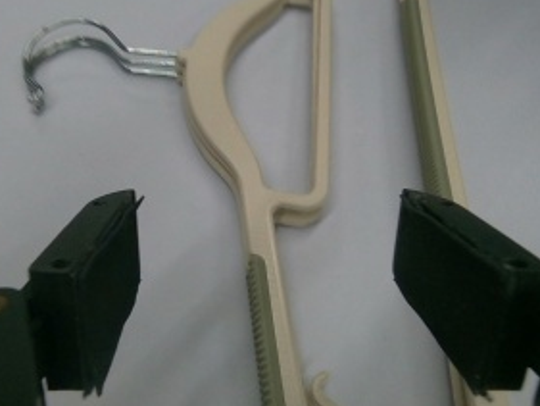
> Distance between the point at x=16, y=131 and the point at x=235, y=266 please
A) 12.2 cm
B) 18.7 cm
A) 12.2 cm
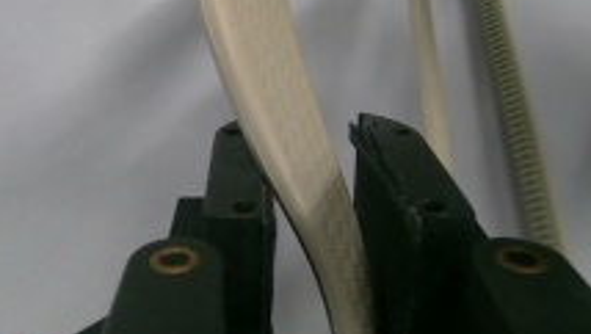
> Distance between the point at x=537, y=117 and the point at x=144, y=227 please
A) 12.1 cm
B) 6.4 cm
A) 12.1 cm
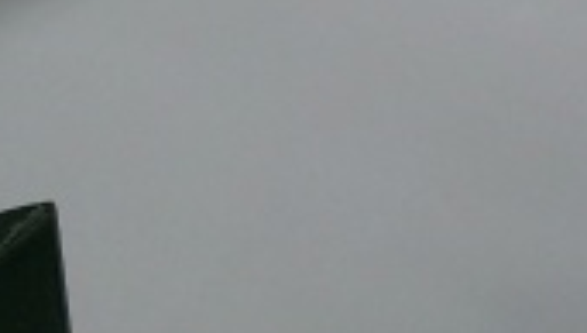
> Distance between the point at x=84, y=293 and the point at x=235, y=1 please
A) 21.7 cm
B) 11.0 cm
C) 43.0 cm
A) 21.7 cm
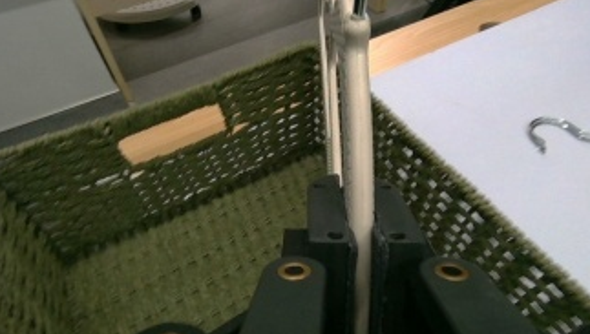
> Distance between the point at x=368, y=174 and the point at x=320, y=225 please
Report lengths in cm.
1.5 cm
